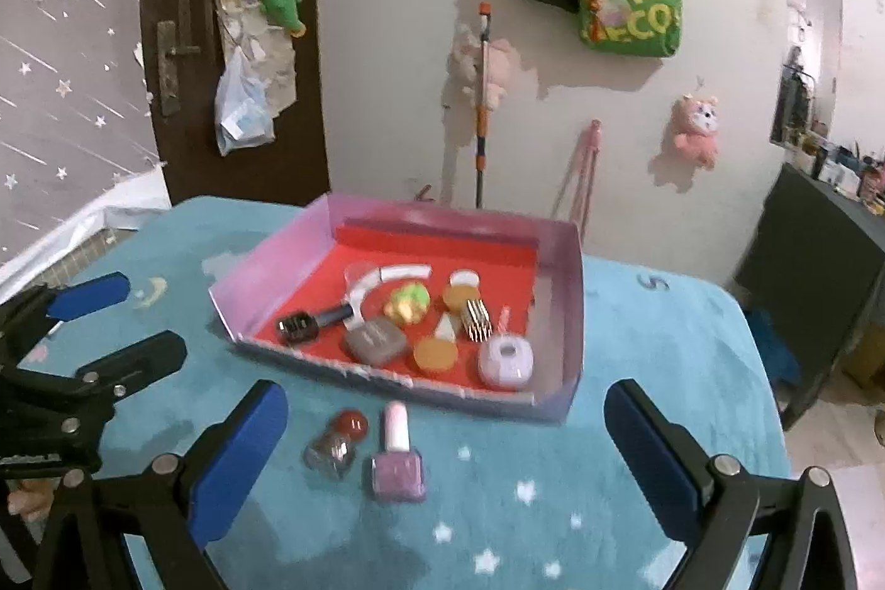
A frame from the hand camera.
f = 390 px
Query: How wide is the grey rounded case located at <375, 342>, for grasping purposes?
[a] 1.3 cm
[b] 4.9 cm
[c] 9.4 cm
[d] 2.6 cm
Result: b
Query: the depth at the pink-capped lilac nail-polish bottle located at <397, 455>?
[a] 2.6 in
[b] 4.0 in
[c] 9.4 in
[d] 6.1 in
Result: c
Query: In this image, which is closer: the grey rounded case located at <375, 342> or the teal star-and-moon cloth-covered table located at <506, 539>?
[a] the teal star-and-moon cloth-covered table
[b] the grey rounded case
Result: a
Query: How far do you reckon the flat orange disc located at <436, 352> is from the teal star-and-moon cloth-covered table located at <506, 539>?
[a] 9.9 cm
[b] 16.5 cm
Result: b
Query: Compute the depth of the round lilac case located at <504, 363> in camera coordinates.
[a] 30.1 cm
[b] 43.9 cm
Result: a
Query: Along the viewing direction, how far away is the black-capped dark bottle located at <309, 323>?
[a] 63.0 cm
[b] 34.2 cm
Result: b
